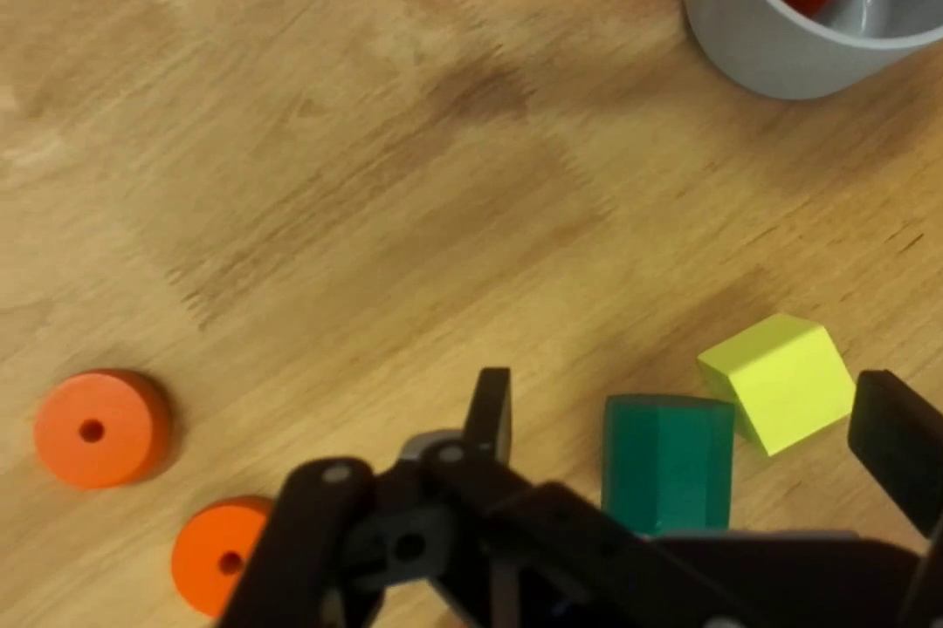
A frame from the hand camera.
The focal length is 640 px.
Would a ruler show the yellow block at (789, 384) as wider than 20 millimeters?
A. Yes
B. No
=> A. Yes
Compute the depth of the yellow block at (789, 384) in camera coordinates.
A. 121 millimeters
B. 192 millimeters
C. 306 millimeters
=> B. 192 millimeters
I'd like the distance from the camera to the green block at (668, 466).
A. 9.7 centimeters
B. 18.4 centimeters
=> B. 18.4 centimeters
